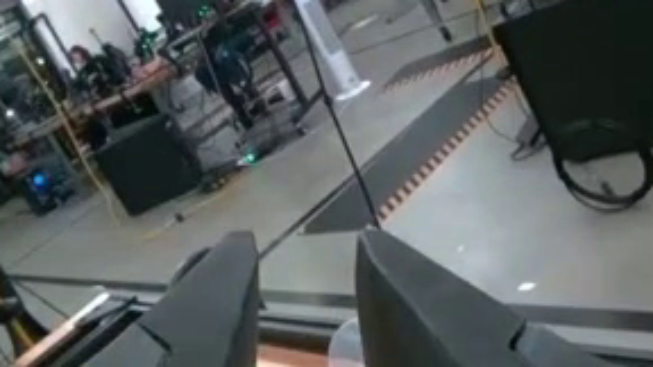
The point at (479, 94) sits 3.71 m from the camera.
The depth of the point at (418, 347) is 0.08 m.
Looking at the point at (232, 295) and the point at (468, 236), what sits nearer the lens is the point at (232, 295).
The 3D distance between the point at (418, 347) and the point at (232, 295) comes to 0.02 m.
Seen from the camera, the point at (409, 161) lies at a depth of 3.33 m.
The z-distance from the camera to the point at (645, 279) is 1.84 m.
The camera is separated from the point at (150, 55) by 4.75 m.
